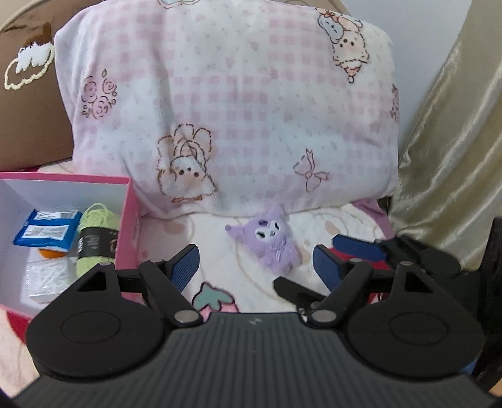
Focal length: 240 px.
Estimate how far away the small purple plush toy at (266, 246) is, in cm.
38.9
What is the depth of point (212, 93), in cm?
32.8
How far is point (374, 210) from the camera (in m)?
0.468
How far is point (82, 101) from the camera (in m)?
0.274
